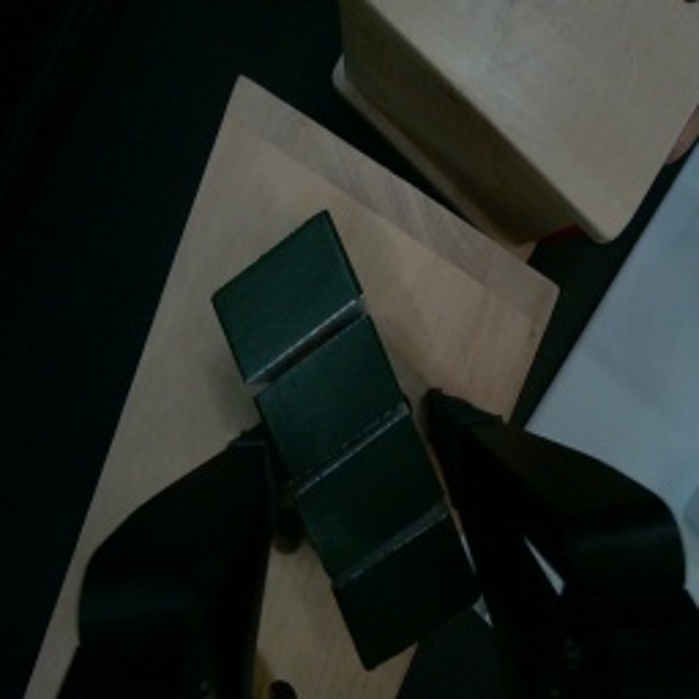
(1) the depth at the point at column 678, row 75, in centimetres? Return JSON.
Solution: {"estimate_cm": 15.7}
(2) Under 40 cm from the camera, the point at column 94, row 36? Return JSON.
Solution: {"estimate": true}
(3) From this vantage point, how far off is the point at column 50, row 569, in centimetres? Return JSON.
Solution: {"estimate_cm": 28.7}
